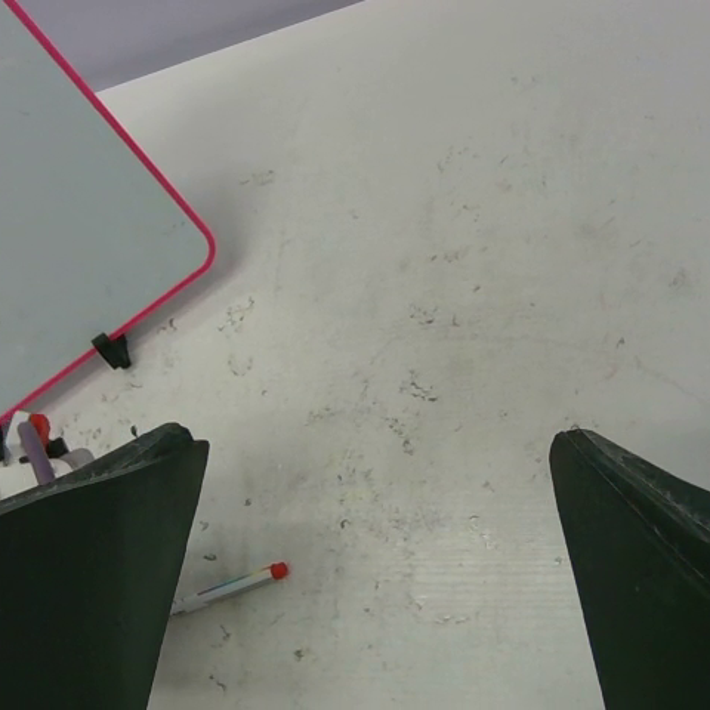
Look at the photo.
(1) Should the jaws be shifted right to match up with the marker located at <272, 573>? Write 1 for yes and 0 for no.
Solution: 0
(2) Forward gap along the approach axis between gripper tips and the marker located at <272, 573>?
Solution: About 7.7 centimetres
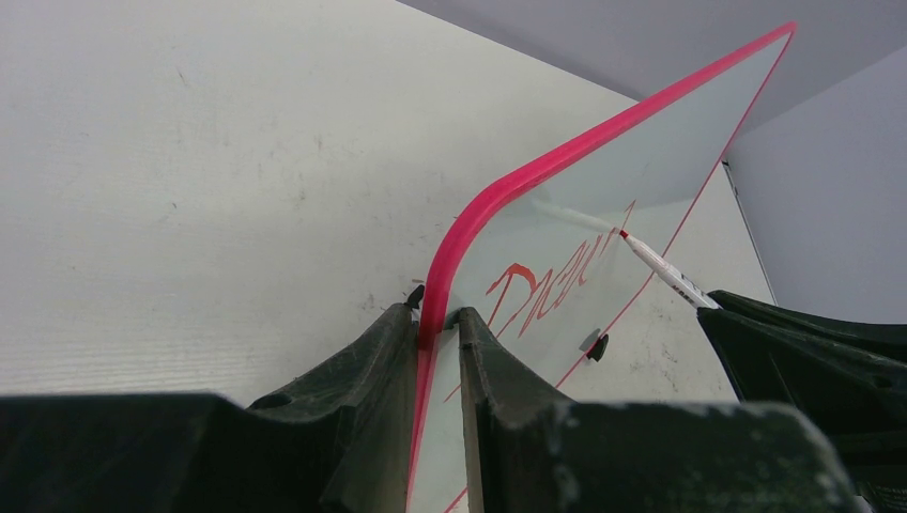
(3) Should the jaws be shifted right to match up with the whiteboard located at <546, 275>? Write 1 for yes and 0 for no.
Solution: 1
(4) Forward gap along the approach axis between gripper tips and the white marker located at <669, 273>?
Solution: About 8.8 centimetres
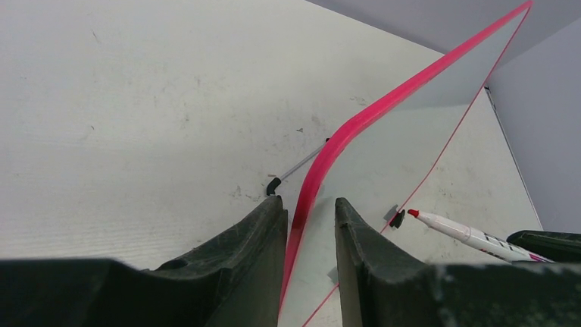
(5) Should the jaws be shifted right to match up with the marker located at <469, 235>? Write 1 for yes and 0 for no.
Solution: 1
